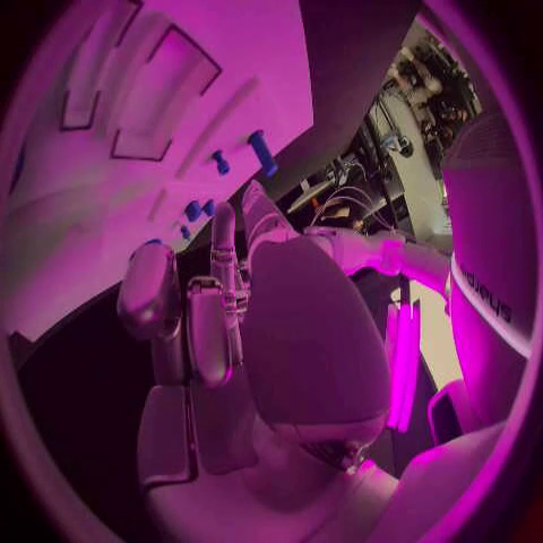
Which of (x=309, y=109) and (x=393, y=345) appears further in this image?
(x=393, y=345)

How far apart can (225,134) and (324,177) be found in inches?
65.77

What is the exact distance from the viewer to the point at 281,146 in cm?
22.0

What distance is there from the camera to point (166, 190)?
5.48 inches

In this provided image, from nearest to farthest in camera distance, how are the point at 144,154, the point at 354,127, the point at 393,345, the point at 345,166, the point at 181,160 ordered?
the point at 144,154 < the point at 181,160 < the point at 354,127 < the point at 393,345 < the point at 345,166

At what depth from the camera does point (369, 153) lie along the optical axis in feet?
1.441

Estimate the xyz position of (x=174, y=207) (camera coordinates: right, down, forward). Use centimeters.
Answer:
(-12.6, -6.9, 17.8)

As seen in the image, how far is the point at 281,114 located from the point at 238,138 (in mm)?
60

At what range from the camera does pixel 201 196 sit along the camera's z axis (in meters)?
0.200

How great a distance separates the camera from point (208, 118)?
9.6 cm

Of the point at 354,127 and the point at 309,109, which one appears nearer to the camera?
the point at 309,109

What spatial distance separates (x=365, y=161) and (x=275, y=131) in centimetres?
53.4

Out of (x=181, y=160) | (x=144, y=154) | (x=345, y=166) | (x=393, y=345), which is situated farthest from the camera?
(x=345, y=166)

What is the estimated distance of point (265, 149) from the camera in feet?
0.493

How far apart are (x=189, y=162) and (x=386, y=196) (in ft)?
2.249

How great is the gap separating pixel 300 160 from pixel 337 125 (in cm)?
12.0

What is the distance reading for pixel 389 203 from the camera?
48.3 cm

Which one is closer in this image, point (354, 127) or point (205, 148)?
point (205, 148)

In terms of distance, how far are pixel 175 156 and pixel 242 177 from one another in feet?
0.472

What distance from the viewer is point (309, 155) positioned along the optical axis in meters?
0.352

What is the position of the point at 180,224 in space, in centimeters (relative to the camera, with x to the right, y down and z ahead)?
(-15.2, -6.5, 23.5)

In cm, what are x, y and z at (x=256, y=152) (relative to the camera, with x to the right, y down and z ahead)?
(-1.3, -10.8, 15.2)

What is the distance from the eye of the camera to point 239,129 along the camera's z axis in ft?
0.421
